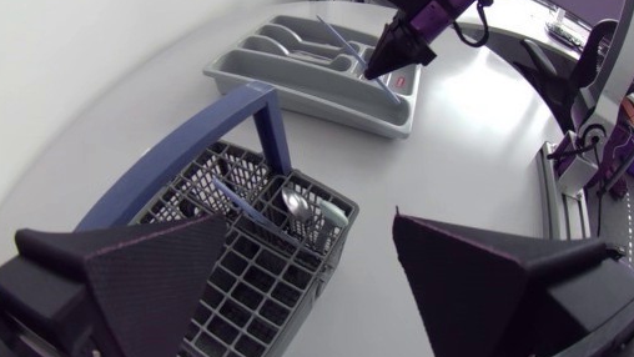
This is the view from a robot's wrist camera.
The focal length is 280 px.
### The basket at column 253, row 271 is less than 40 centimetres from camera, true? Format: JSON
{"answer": true}

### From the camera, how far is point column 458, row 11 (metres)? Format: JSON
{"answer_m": 0.266}

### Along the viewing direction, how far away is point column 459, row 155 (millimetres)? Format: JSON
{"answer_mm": 408}

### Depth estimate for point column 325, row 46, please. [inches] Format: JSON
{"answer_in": 21.6}

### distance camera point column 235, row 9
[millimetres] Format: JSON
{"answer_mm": 795}

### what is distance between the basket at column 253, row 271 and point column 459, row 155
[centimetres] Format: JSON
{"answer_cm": 36.4}

